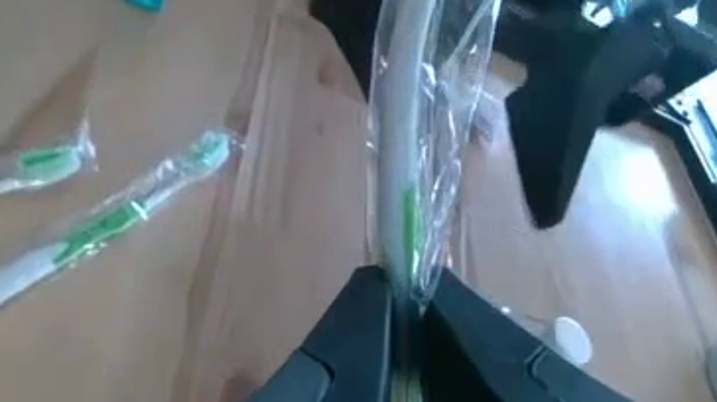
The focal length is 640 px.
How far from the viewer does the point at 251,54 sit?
1.520 feet

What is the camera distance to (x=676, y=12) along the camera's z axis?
23.1 centimetres

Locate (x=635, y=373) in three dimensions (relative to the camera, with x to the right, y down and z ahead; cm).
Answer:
(19.7, 12.2, 45.9)

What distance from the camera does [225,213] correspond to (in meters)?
0.365

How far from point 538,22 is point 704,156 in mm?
591

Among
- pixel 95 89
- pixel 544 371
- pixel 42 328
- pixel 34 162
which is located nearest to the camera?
pixel 544 371

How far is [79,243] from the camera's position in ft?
1.001

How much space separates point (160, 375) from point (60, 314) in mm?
52

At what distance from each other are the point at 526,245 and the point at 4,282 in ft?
1.159

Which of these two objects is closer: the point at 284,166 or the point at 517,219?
the point at 284,166

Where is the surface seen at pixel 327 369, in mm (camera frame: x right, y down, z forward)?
(-3, 18, 70)

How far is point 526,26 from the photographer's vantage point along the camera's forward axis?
0.231 metres

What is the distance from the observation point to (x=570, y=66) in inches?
8.67

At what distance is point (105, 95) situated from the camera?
0.373 metres

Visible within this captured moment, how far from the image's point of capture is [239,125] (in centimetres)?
41.4

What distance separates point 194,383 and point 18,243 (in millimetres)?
104

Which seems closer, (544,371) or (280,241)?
(544,371)
